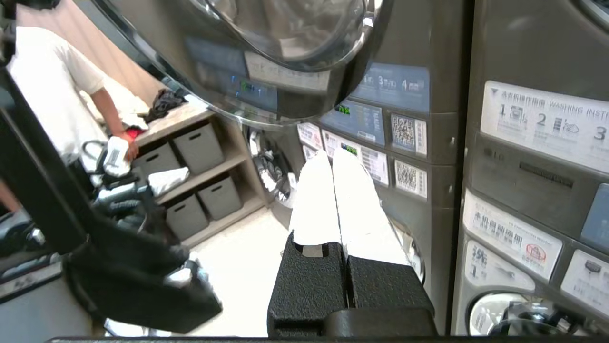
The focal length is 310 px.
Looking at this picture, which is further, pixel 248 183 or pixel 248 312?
pixel 248 183

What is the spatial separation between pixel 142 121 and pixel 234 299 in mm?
1130

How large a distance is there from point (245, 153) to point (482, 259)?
157.9cm

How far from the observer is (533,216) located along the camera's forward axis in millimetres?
519

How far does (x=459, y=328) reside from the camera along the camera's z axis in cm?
89.2

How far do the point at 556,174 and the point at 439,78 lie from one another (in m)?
0.254

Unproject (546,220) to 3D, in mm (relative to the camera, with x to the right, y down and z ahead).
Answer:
(390, 80, 501)

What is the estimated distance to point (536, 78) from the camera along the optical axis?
16.56 inches

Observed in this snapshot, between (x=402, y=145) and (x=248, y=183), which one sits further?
(x=248, y=183)

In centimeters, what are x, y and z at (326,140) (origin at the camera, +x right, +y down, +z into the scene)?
(6.0, -10.2, 102.1)

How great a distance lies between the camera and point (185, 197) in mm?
2047

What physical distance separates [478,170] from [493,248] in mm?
178

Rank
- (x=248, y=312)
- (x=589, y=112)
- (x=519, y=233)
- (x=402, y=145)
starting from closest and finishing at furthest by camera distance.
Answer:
(x=589, y=112), (x=519, y=233), (x=402, y=145), (x=248, y=312)

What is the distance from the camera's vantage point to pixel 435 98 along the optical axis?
61.5 cm

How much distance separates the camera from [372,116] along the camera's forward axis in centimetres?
78.0

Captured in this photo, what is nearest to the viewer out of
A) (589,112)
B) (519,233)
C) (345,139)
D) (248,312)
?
(589,112)

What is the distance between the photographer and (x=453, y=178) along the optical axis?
2.325 feet

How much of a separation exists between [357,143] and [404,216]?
0.249m

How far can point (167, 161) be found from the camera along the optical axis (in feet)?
6.048

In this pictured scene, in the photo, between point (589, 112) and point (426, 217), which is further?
point (426, 217)

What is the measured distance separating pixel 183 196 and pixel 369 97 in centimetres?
165.5

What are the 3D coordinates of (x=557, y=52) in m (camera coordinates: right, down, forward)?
(0.314, -0.149, 0.386)

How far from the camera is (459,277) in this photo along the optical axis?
0.794 meters
